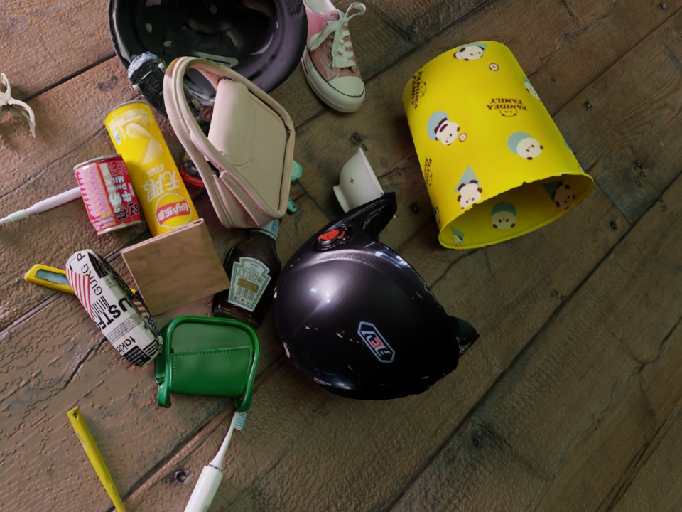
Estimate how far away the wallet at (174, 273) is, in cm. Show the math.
Opposite edges: (135, 283), (216, 250)
Real size parallel to the image plane ≈ 11.3 cm
Size in the image = sqrt((216 - 135)^2 + (283 - 250)^2) = 87 px
Focal length ≈ 650 px
Distance from the camera = focal length * real size / size in the image = 650 * 11.3 / 87 = 84.4 cm
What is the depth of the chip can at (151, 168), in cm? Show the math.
Opposite edges: (122, 103), (176, 228)
Real size parallel to the image plane ≈ 18.6 cm
Size in the image = sqrt((176 - 122)^2 + (228 - 103)^2) = 136 px
Distance from the camera = focal length * real size / size in the image = 650 * 18.6 / 136 = 88.9 cm
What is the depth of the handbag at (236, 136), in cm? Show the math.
Opposite edges: (196, 57), (279, 219)
Real size parallel to the image plane ≈ 24.2 cm
Size in the image = sqrt((279 - 196)^2 + (219 - 57)^2) = 182 px
Distance from the camera = focal length * real size / size in the image = 650 * 24.2 / 182 = 86.4 cm
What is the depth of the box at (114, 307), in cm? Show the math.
Opposite edges: (74, 253), (153, 360)
Real size parallel to the image plane ≈ 16.3 cm
Size in the image = sqrt((153 - 74)^2 + (360 - 253)^2) = 133 px
Distance from the camera = focal length * real size / size in the image = 650 * 16.3 / 133 = 79.7 cm
